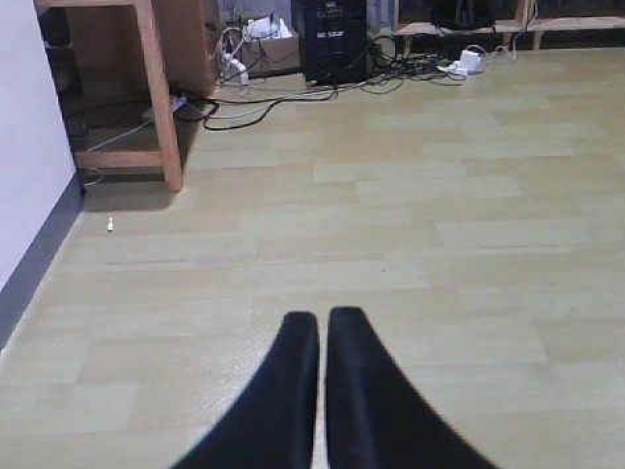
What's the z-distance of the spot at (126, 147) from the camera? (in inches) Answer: 87.6 inches
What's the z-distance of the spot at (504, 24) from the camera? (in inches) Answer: 112.8 inches
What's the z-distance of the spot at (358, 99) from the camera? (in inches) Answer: 98.8 inches
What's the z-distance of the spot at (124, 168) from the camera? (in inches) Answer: 82.4 inches
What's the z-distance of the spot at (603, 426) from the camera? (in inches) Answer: 47.8 inches
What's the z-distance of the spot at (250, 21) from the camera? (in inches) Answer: 110.4 inches
